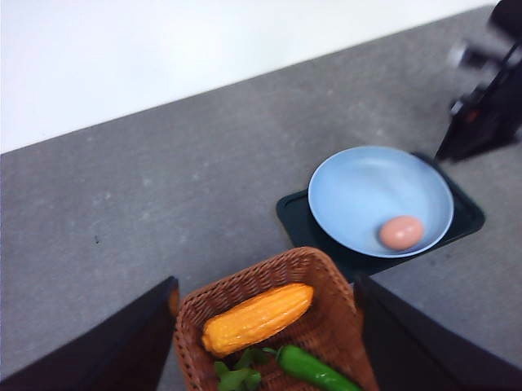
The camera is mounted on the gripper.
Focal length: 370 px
comparing the blue plate located at (x=364, y=186) and the pinkish-brown egg, the one that's actually smaller is the pinkish-brown egg.
In the image, the green pepper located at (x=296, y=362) is, relative to the pinkish-brown egg, on the left.
In image terms, the vertical direction the green pepper must move to reach the pinkish-brown egg is up.
In terms of distance from the viewer, the blue plate located at (x=364, y=186) is, compared with the green pepper, farther.
From the camera's view, relative to the yellow corn cob, the pinkish-brown egg is on the right.
direction to move the yellow corn cob to reach the blue plate located at (x=364, y=186), left or right: right
Sliding the pinkish-brown egg over to the wicker basket located at (x=327, y=330) would move it in the image in this vertical direction: down.
the location of the wicker basket located at (x=327, y=330) relative to the blue plate located at (x=364, y=186), in camera left/right, up/down, forward/back: 8 centimetres to the left, 17 centimetres down and 15 centimetres back
